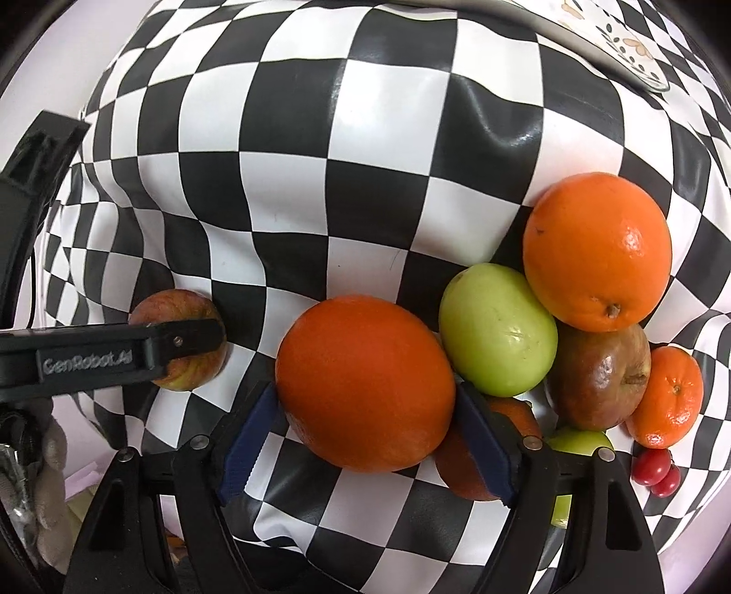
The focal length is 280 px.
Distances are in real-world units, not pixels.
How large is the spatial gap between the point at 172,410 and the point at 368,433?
0.144 meters

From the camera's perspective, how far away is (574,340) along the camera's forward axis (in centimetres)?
9.3

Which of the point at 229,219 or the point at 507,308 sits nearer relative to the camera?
the point at 507,308

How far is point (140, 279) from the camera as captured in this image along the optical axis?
0.143 metres

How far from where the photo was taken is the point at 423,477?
126mm

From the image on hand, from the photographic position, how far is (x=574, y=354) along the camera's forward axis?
9.2cm

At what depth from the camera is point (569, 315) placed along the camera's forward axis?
0.265 ft

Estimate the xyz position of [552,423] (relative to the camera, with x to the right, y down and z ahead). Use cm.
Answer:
(10.1, 6.1, 11.8)

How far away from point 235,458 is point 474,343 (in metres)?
0.092

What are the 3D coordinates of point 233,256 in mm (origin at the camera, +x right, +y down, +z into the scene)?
(-67, -28, 132)

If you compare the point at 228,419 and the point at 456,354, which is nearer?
the point at 228,419

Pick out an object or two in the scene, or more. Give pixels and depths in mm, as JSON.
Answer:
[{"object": "large orange", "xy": [366, 384], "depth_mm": 94}]

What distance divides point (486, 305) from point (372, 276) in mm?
51

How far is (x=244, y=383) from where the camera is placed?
15.1 cm

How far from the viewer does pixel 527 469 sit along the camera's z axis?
6.4 cm

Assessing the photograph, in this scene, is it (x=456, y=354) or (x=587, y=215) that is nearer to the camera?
(x=587, y=215)

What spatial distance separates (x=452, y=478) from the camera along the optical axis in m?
0.100

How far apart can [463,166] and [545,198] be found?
3.1cm
